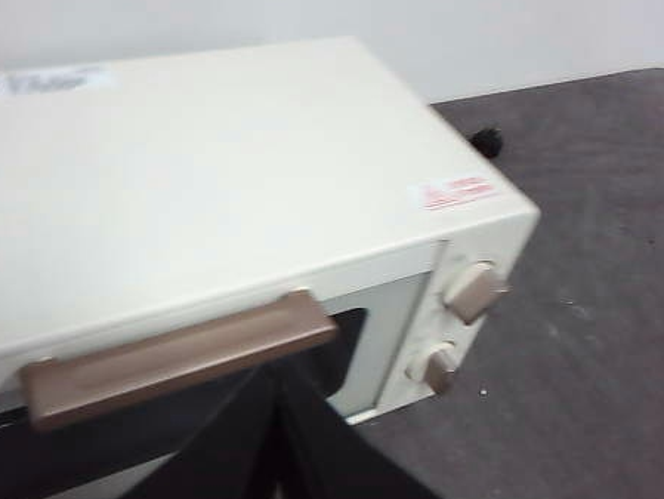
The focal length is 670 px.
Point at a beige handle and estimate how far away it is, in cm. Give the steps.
Position in the image: (181, 357)
Edges: (27, 400), (329, 318)
Size in pixels = √((329 − 27)² + (400 − 318)²) = 313 px
Real size ≈ 13.3 cm
Depth = focal length × real size / size in pixels = 670 × 13.3 / 313 = 28.5 cm
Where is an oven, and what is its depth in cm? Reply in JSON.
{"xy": [133, 190], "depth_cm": 33.5}
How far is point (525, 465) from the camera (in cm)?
48.8
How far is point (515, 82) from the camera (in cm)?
88.8
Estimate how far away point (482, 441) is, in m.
0.50
